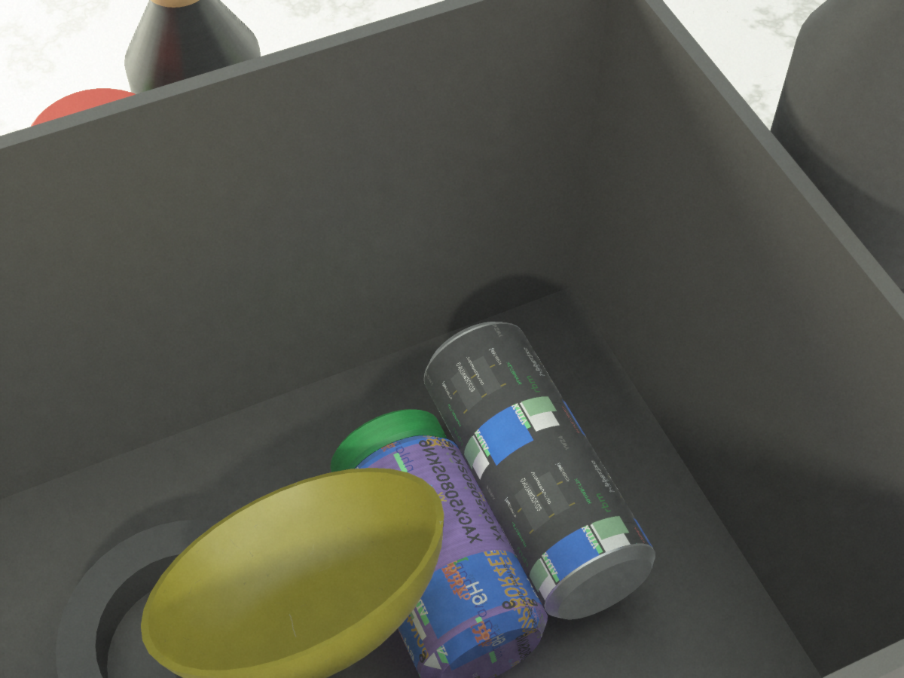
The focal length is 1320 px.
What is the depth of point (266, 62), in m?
0.497
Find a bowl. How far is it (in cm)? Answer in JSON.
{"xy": [298, 578], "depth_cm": 55.5}
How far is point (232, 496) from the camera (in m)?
0.635
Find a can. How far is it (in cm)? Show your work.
Location: (538, 471)
Endpoints: (453, 336), (614, 603)
Span in the image = sqrt((614 - 453)^2 + (603 - 336)^2) = 312 px
Physical span ≈ 13.9 cm
Distance = focal length * physical span / span in the image = 1320 * 13.9 / 312 = 58.8 cm
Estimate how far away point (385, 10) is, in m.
0.839
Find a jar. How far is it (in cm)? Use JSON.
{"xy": [475, 562], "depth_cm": 55.1}
